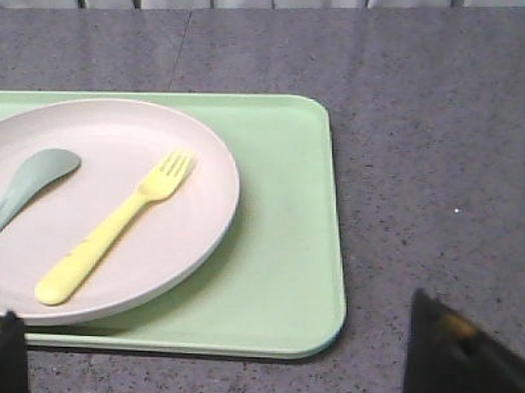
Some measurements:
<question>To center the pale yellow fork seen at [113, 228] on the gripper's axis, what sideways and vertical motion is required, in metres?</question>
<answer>left by 0.064 m; down by 0.115 m</answer>
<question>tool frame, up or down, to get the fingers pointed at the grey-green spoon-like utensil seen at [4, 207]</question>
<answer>down</answer>
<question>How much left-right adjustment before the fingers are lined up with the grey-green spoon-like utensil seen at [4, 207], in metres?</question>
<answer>left by 0.144 m</answer>
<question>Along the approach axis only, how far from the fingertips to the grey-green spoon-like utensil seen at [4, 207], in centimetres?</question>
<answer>32.9 cm</answer>
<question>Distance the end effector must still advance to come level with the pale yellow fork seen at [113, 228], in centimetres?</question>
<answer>30.4 cm</answer>
